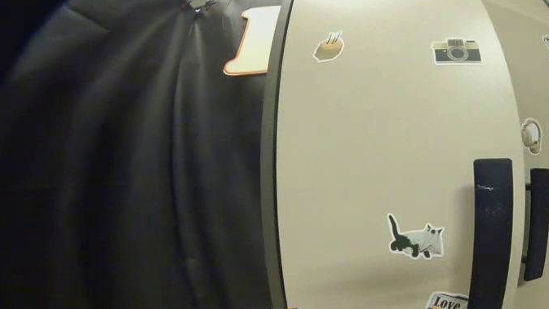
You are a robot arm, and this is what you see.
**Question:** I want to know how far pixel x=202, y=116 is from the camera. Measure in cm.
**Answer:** Around 71.2 cm

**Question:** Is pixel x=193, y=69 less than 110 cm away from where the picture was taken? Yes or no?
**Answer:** Yes

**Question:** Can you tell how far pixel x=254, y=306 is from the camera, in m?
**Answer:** Around 0.629 m

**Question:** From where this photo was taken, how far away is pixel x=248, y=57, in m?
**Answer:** Around 0.699 m

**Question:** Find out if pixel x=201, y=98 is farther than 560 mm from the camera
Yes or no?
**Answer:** Yes

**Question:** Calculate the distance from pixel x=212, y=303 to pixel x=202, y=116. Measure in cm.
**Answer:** Around 57.9 cm

